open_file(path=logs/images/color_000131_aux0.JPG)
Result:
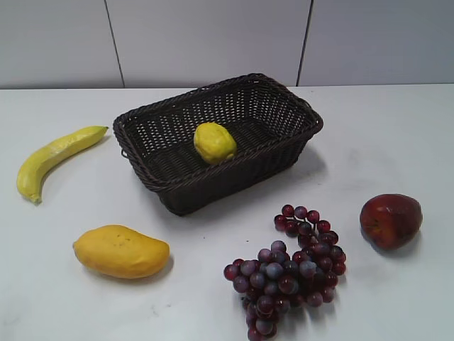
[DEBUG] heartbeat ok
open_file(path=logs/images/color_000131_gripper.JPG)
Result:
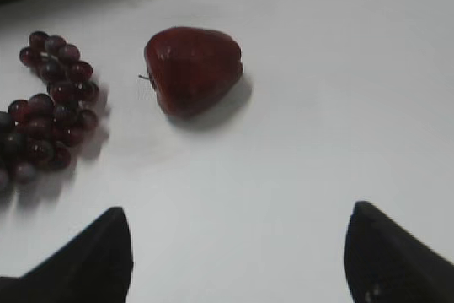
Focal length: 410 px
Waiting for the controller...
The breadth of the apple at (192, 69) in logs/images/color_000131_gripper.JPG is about 0.077 m.
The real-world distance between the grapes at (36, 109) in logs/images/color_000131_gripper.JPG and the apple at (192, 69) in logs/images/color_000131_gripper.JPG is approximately 0.121 m.
